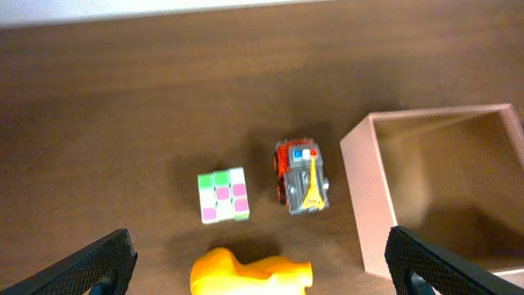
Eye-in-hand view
The TCP must translate sideways to align with the colourful puzzle cube, by 45 millimetres left.
The axial distance from the jaws to the orange-red toy vehicle at pixel (x=303, y=185) is 196 millimetres.
The distance from the fingertips to the box at pixel (x=434, y=160) is 412 millimetres.
To bring the tool in line with the orange-red toy vehicle at pixel (x=303, y=185), nudge it right.
